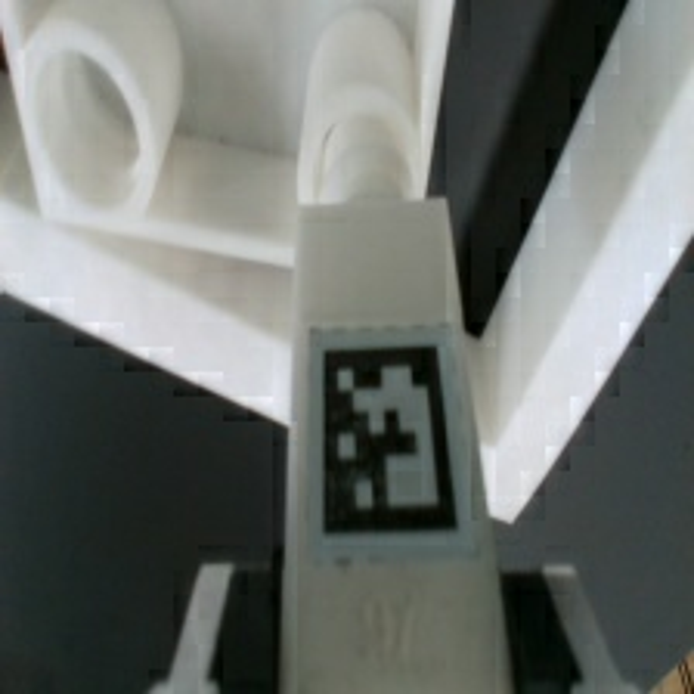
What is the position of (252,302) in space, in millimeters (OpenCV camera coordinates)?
(-30, -7, 148)

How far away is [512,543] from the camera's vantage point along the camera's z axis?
9.06 inches

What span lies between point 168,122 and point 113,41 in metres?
0.020

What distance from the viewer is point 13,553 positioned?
25.0cm

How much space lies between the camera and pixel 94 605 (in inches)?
10.51

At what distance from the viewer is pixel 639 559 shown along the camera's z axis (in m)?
0.232

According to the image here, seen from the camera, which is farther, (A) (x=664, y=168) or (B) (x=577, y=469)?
(B) (x=577, y=469)

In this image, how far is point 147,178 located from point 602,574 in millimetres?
224

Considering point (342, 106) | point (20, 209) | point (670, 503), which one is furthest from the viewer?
point (670, 503)

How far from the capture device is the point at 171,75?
0.132m

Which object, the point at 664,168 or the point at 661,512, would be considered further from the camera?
the point at 661,512

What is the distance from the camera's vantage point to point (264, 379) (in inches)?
6.04

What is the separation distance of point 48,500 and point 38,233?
4.93 inches

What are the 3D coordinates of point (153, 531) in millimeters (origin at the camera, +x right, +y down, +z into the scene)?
(-96, 52, 237)

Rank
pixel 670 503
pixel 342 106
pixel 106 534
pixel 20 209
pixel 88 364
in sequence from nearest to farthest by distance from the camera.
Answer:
1. pixel 342 106
2. pixel 20 209
3. pixel 88 364
4. pixel 670 503
5. pixel 106 534

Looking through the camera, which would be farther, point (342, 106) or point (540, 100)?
point (540, 100)

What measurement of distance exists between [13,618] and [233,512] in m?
0.150

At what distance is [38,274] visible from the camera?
0.140m

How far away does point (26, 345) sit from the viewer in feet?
0.624

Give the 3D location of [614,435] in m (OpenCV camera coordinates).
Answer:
(0.107, 0.021, 0.200)

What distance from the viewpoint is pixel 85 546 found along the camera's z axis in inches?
9.64

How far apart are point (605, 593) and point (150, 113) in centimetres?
23.7

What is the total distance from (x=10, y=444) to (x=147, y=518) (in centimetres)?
6.0
